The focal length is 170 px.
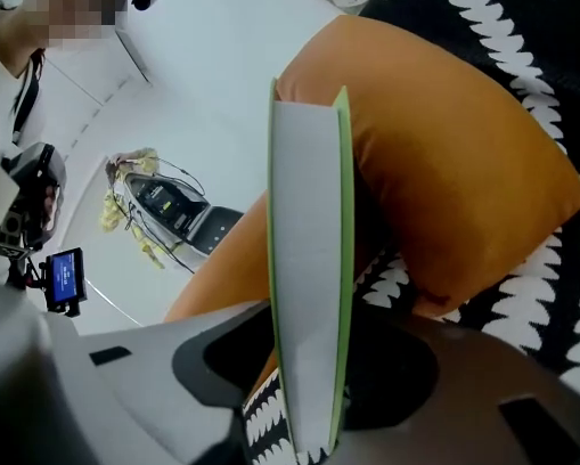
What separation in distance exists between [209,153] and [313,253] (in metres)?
2.143

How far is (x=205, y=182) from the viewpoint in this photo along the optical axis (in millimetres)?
1867

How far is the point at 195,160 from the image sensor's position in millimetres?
1787

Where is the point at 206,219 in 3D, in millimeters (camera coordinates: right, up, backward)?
(-438, 65, -864)

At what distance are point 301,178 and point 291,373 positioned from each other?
0.385 ft

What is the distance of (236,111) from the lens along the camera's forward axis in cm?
80.2

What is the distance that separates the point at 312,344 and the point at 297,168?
0.324 ft

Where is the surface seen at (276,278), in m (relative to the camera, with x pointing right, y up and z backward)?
(-0.007, -0.024, -0.088)

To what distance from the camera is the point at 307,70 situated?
5.52 inches

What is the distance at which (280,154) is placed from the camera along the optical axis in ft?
0.266

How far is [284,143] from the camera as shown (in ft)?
0.264

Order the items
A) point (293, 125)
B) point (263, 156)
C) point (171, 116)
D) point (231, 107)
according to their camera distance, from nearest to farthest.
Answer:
point (293, 125)
point (231, 107)
point (263, 156)
point (171, 116)

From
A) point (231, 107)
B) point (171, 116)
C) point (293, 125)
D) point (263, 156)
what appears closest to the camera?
point (293, 125)

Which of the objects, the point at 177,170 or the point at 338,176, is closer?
the point at 338,176

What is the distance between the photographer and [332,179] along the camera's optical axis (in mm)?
82

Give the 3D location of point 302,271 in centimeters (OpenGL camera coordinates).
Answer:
(0.6, -2.0, -8.7)

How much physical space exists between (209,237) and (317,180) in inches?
33.76

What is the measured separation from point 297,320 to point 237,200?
6.662ft

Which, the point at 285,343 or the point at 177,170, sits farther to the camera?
the point at 177,170

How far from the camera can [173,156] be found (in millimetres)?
1738

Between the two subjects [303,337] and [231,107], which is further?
[231,107]

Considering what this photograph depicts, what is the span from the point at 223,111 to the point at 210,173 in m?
1.091

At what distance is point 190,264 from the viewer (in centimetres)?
89.1
